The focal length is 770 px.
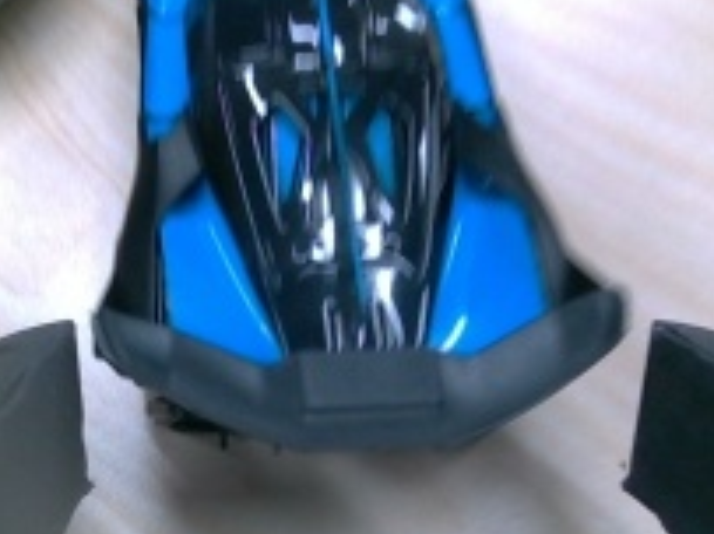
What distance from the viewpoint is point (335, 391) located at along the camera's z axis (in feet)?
0.308

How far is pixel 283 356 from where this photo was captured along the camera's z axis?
0.325ft

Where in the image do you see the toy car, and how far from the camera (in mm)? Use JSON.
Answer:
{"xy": [328, 163], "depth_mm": 115}

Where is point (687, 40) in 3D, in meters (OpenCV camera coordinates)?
(0.076, -0.052, 0.188)

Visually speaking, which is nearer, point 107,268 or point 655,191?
point 107,268

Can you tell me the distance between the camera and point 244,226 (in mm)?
112

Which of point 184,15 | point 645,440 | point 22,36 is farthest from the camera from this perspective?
point 22,36

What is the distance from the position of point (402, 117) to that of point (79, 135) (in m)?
0.073

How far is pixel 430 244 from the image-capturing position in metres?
0.112

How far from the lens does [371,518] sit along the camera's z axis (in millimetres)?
116

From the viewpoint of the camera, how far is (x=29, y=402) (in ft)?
0.247

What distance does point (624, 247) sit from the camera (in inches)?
5.94

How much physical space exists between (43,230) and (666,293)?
0.117m

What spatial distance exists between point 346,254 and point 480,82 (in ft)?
0.158

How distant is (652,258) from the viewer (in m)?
0.150

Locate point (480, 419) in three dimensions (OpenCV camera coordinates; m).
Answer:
(0.014, 0.018, 0.092)

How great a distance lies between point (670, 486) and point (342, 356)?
41mm
